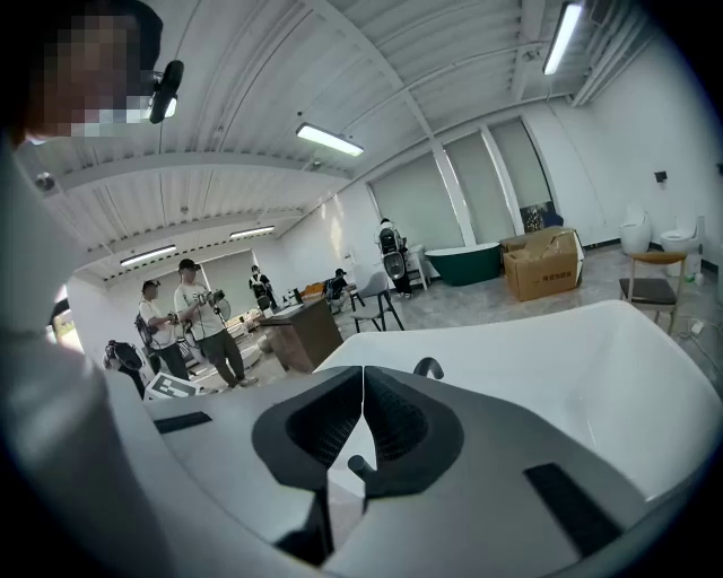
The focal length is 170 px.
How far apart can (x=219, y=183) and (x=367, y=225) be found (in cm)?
299.5

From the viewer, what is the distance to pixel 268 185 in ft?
8.989

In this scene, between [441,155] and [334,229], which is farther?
[334,229]

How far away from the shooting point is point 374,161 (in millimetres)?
3054

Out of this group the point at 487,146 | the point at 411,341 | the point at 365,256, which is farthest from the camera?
the point at 365,256

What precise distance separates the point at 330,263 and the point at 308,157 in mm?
2779

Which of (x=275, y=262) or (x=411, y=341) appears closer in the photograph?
(x=411, y=341)

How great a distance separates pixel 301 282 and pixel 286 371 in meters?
3.897

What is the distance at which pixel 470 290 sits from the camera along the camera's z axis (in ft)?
7.718

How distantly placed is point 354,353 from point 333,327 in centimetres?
84.0

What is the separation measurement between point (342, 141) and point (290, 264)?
436.7cm

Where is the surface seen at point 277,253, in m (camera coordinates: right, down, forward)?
(-2.777, -0.960, 5.211)

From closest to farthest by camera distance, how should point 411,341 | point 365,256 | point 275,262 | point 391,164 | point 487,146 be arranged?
1. point 411,341
2. point 487,146
3. point 391,164
4. point 365,256
5. point 275,262

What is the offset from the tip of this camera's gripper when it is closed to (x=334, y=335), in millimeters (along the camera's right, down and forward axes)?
(-288, 513, 1665)

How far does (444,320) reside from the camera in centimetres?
191.2

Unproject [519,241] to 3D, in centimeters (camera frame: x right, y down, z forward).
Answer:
(223.0, -59.7, 190.8)

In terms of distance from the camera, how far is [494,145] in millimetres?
2008

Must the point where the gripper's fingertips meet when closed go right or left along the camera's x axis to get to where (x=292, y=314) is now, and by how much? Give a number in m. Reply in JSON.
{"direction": "left", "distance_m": 0.644}

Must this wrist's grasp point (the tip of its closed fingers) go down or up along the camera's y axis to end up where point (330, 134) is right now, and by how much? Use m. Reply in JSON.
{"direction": "up", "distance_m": 1.836}

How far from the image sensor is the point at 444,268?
2.650 meters

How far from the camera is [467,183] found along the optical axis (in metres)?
2.593

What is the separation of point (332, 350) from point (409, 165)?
142.03 inches

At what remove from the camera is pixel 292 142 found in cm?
191.1

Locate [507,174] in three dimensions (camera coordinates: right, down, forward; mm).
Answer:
(2447, -1832, 2080)

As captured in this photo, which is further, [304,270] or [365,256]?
[304,270]

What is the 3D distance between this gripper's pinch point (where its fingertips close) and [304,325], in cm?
154.7

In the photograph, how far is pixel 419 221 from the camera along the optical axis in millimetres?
3311
